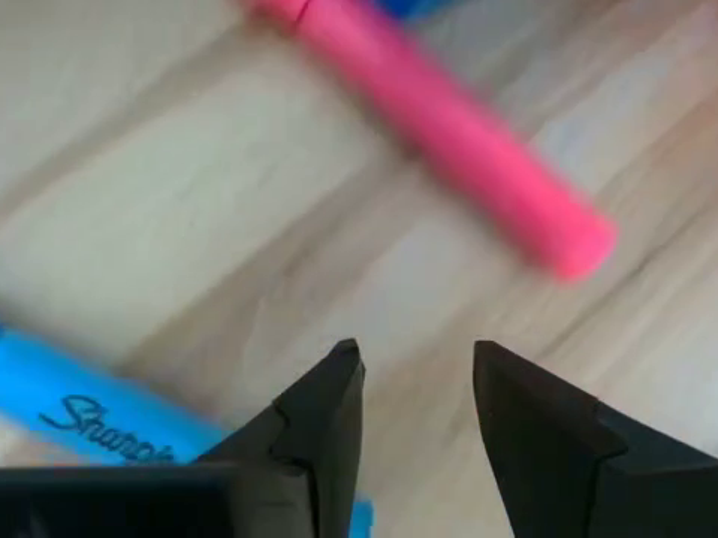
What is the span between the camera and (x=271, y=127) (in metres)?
0.126

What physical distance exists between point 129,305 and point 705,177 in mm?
170

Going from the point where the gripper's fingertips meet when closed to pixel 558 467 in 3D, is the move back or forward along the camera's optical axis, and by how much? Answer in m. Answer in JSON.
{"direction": "back", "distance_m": 0.042}

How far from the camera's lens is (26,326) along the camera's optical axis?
11.7cm

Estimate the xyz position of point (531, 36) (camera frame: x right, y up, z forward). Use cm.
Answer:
(4.9, 6.6, 13.6)

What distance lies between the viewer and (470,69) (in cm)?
13.4

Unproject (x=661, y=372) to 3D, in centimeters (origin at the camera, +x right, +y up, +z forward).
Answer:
(9.3, -3.2, 14.5)

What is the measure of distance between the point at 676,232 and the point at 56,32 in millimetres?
178

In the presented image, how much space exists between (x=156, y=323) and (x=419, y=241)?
0.071 metres

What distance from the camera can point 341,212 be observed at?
129mm

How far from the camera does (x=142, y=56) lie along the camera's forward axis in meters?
0.120

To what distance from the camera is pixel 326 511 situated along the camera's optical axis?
66 millimetres

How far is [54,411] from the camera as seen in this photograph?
4.05 inches

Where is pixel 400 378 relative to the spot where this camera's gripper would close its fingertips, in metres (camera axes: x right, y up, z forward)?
(-0.001, -0.010, 0.023)

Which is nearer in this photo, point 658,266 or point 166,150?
point 166,150

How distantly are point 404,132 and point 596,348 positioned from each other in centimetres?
8.5

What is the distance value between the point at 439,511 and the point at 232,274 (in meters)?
0.087

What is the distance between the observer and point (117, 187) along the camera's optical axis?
0.393 ft

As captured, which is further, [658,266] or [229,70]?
[658,266]

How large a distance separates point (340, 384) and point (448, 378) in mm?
60

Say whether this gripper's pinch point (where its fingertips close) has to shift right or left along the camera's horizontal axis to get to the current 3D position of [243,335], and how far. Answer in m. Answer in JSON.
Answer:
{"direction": "left", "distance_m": 0.042}

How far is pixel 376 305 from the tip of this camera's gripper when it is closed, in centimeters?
2.5

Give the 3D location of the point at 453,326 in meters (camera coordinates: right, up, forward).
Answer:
(0.026, -0.016, 0.134)

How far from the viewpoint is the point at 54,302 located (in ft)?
0.388
